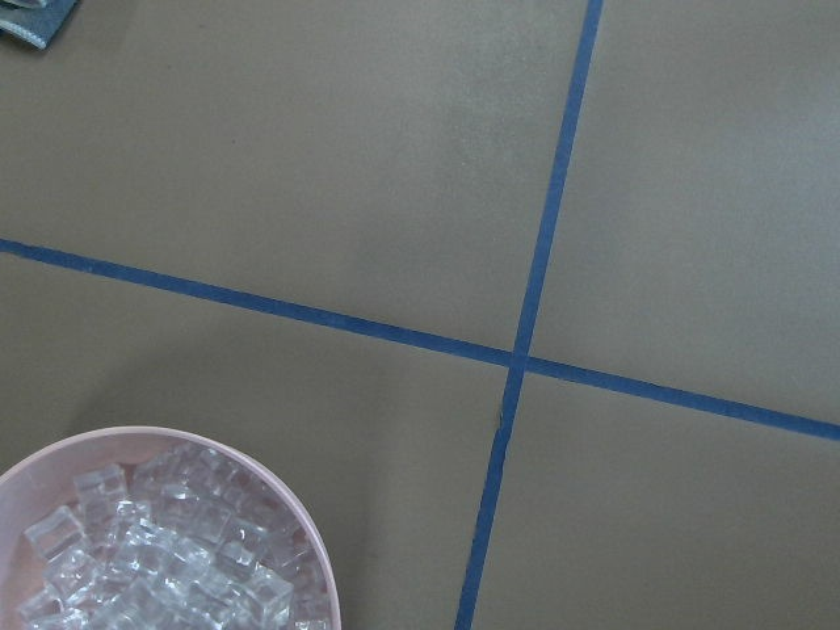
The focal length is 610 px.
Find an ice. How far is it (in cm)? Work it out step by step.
Location: (59, 530)
Edge pixels: (46, 519), (65, 547)
Apparent size = √((65 − 46)² + (547 − 519)²) = 34 px
Real size ≈ 1.9 cm
Depth = focal length × real size / apparent size = 610 × 1.9 / 34 = 34.1 cm
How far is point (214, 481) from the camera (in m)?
0.333
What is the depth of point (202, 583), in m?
0.324
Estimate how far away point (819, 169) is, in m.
0.408
